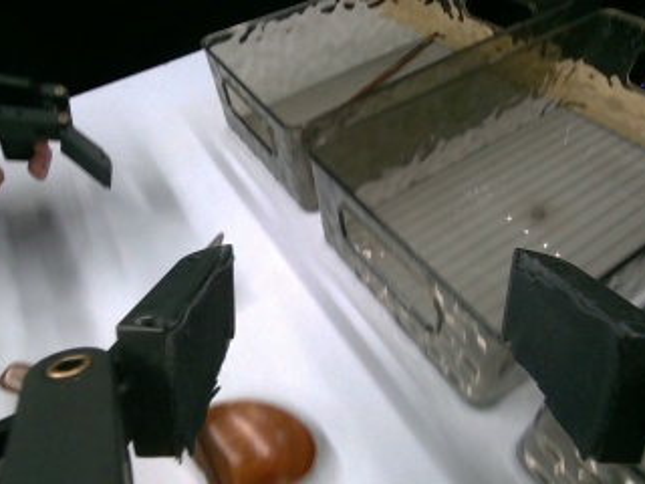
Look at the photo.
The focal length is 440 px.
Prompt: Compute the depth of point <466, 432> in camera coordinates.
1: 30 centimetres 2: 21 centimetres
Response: 2

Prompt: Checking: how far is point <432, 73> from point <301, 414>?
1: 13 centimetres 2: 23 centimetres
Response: 2

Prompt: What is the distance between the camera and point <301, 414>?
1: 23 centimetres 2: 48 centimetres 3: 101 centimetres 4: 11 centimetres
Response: 1

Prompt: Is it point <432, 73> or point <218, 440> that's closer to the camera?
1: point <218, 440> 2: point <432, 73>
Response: 1

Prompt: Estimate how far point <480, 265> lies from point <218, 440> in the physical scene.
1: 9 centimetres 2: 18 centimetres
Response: 2

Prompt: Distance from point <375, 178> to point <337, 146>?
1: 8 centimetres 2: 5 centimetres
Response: 2

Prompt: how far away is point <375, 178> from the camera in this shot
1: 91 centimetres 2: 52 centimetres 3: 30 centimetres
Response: 3

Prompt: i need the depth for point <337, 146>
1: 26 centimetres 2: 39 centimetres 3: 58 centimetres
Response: 1

